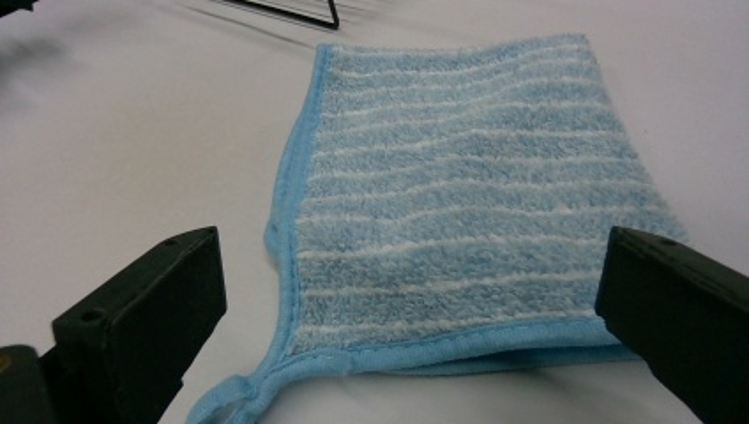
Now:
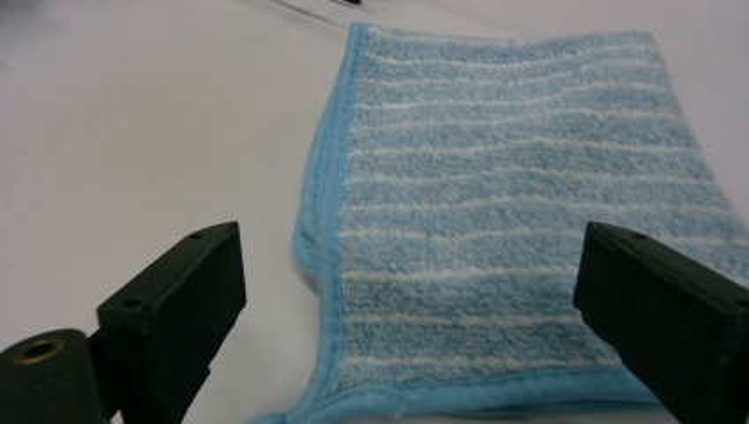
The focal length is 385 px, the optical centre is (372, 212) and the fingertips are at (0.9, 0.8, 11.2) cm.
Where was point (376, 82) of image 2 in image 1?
[340, 94]
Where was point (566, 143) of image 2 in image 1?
[500, 133]
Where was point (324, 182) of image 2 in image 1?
[291, 181]
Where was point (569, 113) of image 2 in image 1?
[504, 107]
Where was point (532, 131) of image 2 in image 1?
[471, 125]
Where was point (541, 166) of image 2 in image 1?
[477, 154]
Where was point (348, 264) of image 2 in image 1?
[304, 245]
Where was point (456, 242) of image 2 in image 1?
[398, 223]
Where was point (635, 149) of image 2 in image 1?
[564, 135]
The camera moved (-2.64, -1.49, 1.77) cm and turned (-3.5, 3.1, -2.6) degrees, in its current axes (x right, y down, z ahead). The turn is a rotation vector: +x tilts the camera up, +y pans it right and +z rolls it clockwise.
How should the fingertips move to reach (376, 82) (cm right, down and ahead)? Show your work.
Match in image 1: (340, 94)
Lens distortion: small
Corrected for the turn = (340, 94) rotated by (3.5, -3.1, 2.6) degrees = (324, 65)
Shift in x = 324 - 376 = -52 px
Pixels from centre = 324 - 372 = -48 px
Depth = (focal length * move right - pixels from centre * move ahead) / shift = (385 * (-2.64) - (-48) * 1.77) / (-52) = (-1016.4 - (-84.96)) / (-52) = -931.44 / (-52) = 17.9 cm
Right of the camera = (x - centre x) * depth / focal length = (376 - 372) * 17.9 / 385 = 0.2 cm
Down from the camera = (y - centre y) * depth / focal length = (82 - 212) * 17.9 / 385 = -6.0 cm
From the fingertips = (right, down, depth) - fingertips = (0.2, -6.0, 17.9) - (0.9, 0.8, 11.2) = (-0.7, -6.8, 6.7) cm
Between the fingers? no
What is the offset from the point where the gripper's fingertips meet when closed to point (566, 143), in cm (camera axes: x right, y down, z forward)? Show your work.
Match in image 1: (500, 133)
Lens distortion: small
Corrected for the turn = (500, 133) rotated by (3.5, -3.1, 2.6) degrees = (483, 115)
Shift in x = 483 - 566 = -83 px
Pixels from centre = 483 - 372 = 111 px
Depth = (focal length * move right - pixels from centre * move ahead) / shift = (385 * (-2.64) - 111 * 1.77) / (-83) = (-1016.4 - 196.47) / (-83) = -1212.87 / (-83) = 14.6 cm
Right of the camera = (x - centre x) * depth / focal length = (566 - 372) * 14.6 / 385 = 7.4 cm
Down from the camera = (y - centre y) * depth / focal length = (143 - 212) * 14.6 / 385 = -2.6 cm
From the fingertips = (right, down, depth) - fingertips = (7.4, -2.6, 14.6) - (0.9, 0.8, 11.2) = (6.5, -3.4, 3.4) cm
Between the fingers? no
